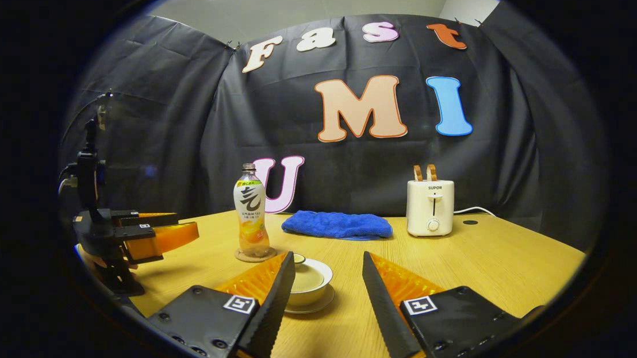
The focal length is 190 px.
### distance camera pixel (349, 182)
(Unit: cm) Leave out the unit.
77.2

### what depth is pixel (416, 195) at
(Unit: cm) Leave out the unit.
42.6

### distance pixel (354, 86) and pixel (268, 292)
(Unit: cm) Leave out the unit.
87.7

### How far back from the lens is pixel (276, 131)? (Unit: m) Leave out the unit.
0.902

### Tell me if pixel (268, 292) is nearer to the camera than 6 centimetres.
no

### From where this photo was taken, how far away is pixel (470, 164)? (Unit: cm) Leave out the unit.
53.3

